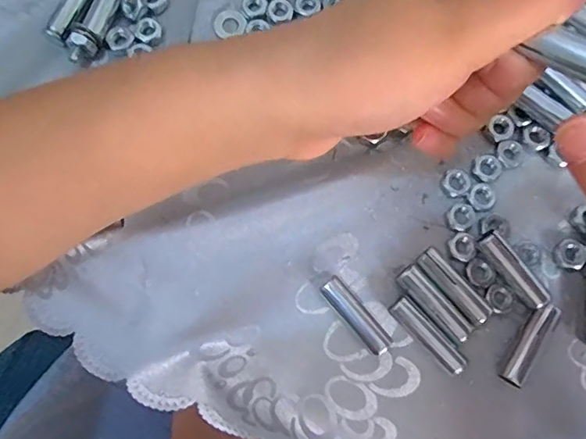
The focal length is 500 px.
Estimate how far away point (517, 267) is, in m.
0.224
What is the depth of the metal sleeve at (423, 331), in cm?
22.4
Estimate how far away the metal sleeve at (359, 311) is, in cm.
22.5
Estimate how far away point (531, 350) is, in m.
0.219
